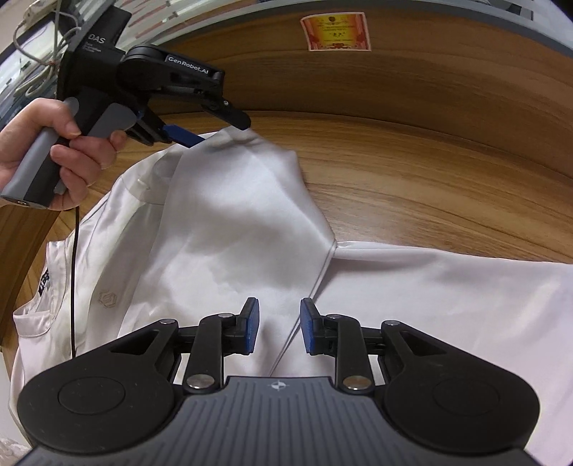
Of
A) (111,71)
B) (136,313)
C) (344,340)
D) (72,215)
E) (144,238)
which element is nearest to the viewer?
(344,340)

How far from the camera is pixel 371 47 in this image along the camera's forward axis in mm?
173

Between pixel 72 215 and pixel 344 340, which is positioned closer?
pixel 344 340

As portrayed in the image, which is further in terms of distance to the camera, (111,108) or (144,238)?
(144,238)

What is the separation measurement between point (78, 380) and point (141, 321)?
16.8cm

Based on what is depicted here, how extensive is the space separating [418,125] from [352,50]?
96 millimetres

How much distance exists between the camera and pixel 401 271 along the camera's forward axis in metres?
0.155

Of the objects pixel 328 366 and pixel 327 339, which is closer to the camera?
pixel 327 339

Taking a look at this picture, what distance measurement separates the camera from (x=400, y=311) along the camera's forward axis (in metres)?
0.144

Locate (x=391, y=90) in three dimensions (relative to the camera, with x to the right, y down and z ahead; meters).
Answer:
(0.105, -0.141, 0.201)

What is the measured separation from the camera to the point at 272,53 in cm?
22.6

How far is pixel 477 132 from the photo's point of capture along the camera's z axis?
0.179 m

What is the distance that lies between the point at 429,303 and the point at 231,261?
0.463 feet

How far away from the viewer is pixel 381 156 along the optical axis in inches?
8.54

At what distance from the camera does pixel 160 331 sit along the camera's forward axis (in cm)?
8.0

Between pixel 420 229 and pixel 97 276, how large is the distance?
314 mm

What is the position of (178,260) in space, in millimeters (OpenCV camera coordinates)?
(-85, 15, 217)

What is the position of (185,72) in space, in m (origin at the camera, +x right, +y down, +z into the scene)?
(-0.059, -0.109, 0.137)

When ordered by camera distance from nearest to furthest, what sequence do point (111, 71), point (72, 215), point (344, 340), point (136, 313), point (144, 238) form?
point (344, 340), point (111, 71), point (136, 313), point (144, 238), point (72, 215)

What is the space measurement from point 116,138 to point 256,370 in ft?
0.652

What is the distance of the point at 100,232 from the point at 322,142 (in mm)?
274

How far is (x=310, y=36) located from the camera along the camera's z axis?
0.190m

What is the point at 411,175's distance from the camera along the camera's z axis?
19.7cm
